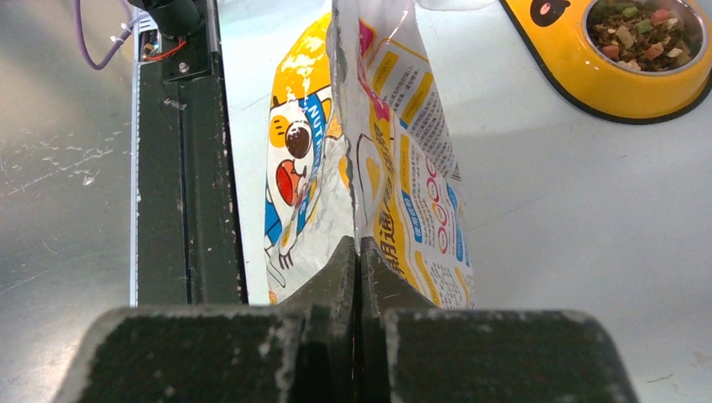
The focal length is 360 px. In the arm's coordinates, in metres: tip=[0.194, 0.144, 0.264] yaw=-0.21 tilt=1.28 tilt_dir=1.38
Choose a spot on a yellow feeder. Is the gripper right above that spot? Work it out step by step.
Yellow feeder: pixel (626, 96)
Going straight down, the gripper lands at: (378, 310)
Offset right in the image: about 0.302 m
Offset up in the image: about 0.237 m
Image right, in the arm's axes = (cos(yaw), sin(yaw)) = (cos(-0.21), sin(-0.21)) = (0.978, -0.208)
Image up, in the arm's axes = (-sin(yaw), cos(yaw)) = (0.208, 0.978)
Move = offset right * image right + offset up * image up = 0.302 * (0.978, -0.208) + 0.237 * (0.208, 0.978) = (0.345, 0.169) m
New position = tip + move = (0.194, 0.144) + (0.345, 0.169) = (0.539, 0.313) m
Length of the move = sqrt(0.345^2 + 0.169^2) = 0.384 m
Lined up (within 0.02 m)? 0.384 >= 0.02, so no
